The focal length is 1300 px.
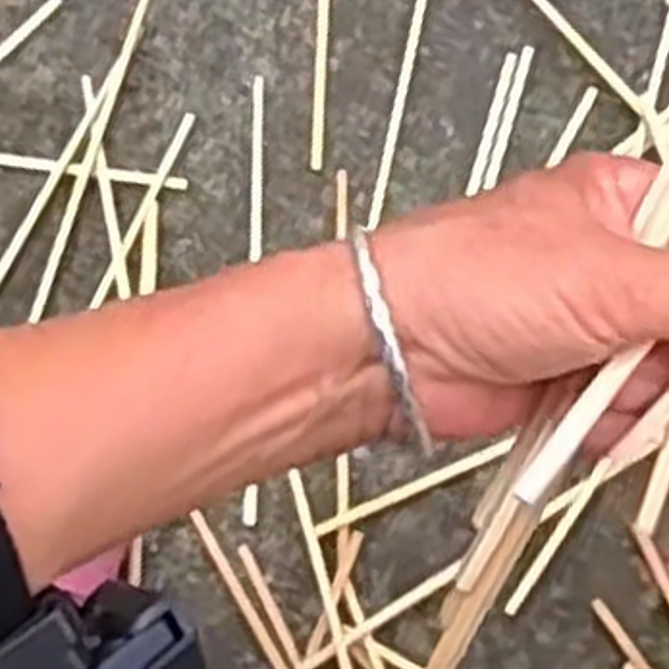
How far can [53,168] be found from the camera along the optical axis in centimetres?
74.8

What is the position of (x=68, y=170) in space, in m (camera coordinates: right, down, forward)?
(-0.153, -0.095, 0.746)

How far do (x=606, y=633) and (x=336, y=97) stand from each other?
0.331 m

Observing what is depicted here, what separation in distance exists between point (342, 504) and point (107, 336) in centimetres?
42.9

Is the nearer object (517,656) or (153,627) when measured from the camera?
(153,627)

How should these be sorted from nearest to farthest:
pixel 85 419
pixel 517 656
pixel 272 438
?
pixel 85 419 → pixel 272 438 → pixel 517 656

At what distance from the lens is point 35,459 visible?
288 mm

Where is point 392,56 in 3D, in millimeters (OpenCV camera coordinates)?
(34, -164, 758)

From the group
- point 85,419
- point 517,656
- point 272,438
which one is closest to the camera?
point 85,419

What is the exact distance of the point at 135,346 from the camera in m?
0.305

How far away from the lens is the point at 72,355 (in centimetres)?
30.0

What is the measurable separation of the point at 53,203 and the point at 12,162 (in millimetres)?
40

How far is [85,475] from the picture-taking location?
0.962ft

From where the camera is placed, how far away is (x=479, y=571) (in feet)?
1.254

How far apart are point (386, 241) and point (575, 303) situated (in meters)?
0.049

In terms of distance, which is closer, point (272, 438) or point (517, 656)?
point (272, 438)

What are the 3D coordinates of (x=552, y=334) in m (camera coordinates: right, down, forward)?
(0.052, 0.000, 0.311)

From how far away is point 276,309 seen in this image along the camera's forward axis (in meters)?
0.313

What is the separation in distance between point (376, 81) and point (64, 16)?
0.192 metres

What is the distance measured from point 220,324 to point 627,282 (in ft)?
0.318

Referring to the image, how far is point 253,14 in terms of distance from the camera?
76.9 cm

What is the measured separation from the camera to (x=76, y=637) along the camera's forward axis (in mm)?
290
